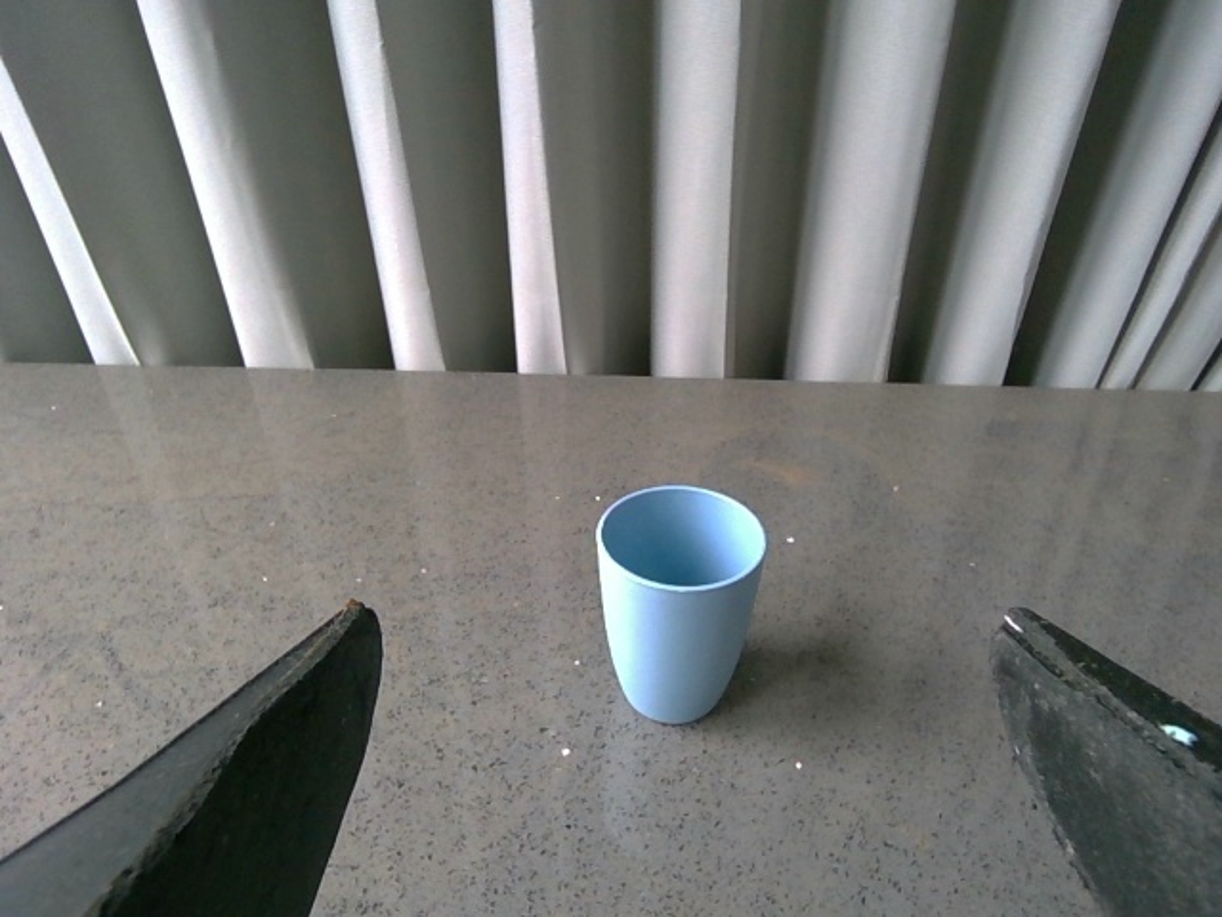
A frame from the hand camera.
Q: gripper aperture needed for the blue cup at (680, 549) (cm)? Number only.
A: 6.7
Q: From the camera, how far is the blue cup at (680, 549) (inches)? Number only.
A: 15.5
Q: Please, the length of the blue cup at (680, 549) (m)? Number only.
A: 0.117
